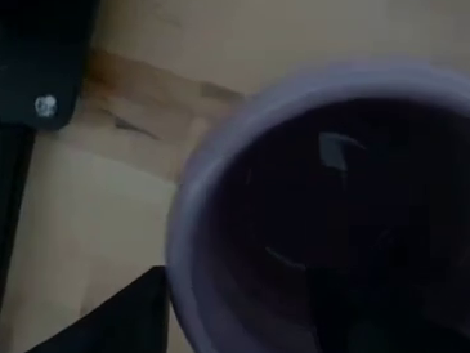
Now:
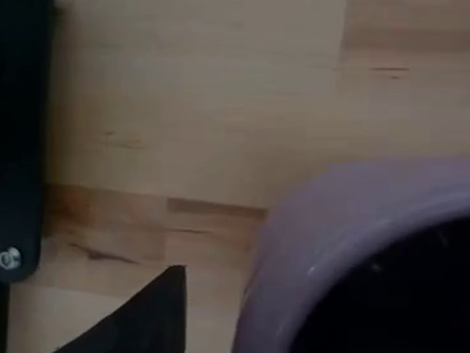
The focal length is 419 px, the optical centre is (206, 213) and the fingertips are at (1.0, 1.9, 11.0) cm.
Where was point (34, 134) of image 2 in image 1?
out of view
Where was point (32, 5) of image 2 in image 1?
out of view
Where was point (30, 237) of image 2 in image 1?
[68, 90]
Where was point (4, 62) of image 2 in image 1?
out of view
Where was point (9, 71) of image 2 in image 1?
out of view
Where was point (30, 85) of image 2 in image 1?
out of view
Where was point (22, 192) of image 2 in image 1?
[68, 44]
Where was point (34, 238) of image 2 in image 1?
[71, 92]
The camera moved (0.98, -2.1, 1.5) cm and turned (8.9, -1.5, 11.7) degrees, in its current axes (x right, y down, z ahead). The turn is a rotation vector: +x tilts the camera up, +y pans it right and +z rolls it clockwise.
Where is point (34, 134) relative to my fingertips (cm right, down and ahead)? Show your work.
Same point in image 1: out of view, so can't triangulate
Depth: about 15.4 cm
Right of the camera = (x - centre x) * depth / focal length = (34 - 206) * 15.4 / 419 = -6.3 cm
Down from the camera = (y - centre y) * depth / focal length = (134 - 213) * 15.4 / 419 = -2.9 cm
From the fingertips = (right, down, depth) - fingertips = (-6.3, -2.9, 15.4) - (1.0, 1.9, 11.0) = (-7.3, -4.8, 4.4) cm
Would the fingertips close on that exact spot? no
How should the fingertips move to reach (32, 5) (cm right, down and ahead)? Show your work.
Same point in image 1: out of view, so can't triangulate
Depth: about 14.8 cm
Right of the camera = (x - centre x) * depth / focal length = (32 - 206) * 14.8 / 419 = -6.1 cm
Down from the camera = (y - centre y) * depth / focal length = (5 - 213) * 14.8 / 419 = -7.3 cm
From the fingertips = (right, down, depth) - fingertips = (-6.1, -7.3, 14.8) - (1.0, 1.9, 11.0) = (-7.1, -9.2, 3.8) cm
Would the fingertips close on that exact spot? no
